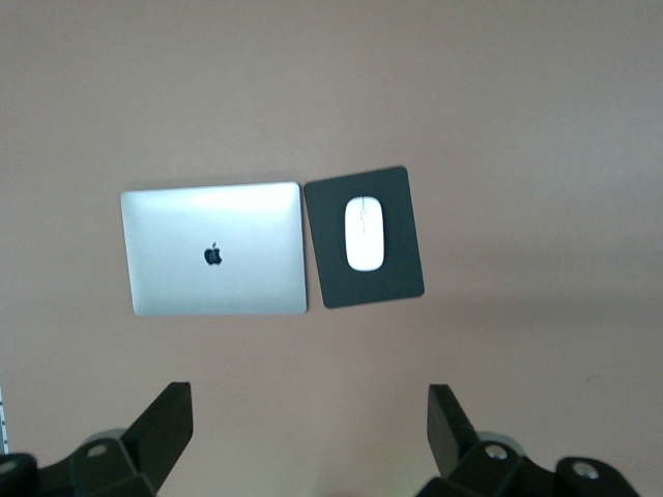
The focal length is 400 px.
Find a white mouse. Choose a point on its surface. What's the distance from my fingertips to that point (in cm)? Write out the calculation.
Where the fingertips would meet: pixel (309, 404), depth ≈ 16.4 cm
White mouse: pixel (365, 228), depth ≈ 61.1 cm
Ahead = object depth − fingertip depth = 61.1 − 16.4 = 44.7 cm
Right of the fingertips ≈ 5.6 cm
Down from the fingertips ≈ -10.0 cm
Distance = √(ahead² + right² + down²) = √(44.7² + 5.6² + (-10.0)²) = 46.1 cm
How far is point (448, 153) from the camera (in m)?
0.61
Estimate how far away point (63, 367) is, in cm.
72.9
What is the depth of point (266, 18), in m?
0.61
